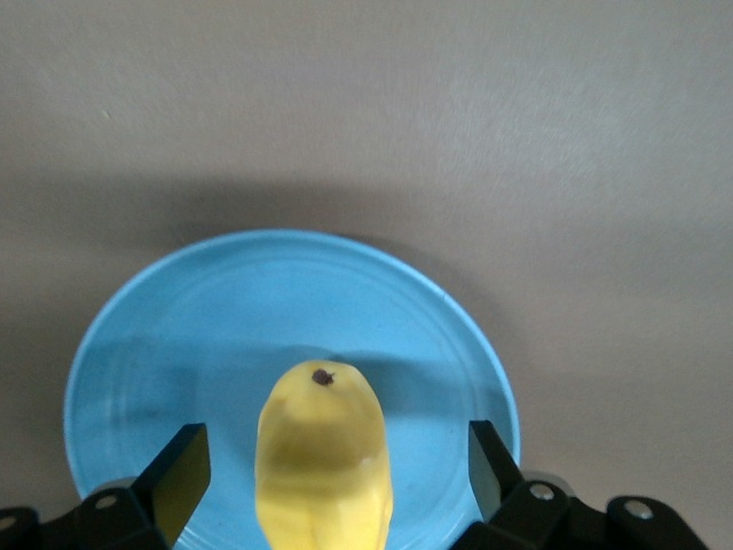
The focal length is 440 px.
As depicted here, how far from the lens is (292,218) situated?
0.191 metres

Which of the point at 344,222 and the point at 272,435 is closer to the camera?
the point at 272,435

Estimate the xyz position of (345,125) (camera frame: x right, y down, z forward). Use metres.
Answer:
(-0.010, -0.062, 0.182)

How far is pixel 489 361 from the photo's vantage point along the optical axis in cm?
17.7

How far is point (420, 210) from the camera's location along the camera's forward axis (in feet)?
0.616

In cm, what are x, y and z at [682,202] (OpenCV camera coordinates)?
(13.0, -3.1, 18.3)

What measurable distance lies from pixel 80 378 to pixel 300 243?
11.2 centimetres

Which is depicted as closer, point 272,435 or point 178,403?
point 272,435

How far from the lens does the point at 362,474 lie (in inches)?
5.73

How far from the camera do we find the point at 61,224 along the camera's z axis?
0.196m

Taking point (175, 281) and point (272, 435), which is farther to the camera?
point (175, 281)

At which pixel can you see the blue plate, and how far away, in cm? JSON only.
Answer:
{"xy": [183, 344], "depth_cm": 19.6}

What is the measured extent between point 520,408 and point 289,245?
5.07 inches

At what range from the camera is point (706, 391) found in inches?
7.85

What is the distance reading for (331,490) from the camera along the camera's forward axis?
142 millimetres

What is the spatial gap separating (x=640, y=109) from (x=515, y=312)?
0.096 meters

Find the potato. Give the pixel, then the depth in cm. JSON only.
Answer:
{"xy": [326, 458], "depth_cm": 14.4}

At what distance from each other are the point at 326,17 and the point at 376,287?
0.109m

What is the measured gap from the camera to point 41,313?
0.205 metres
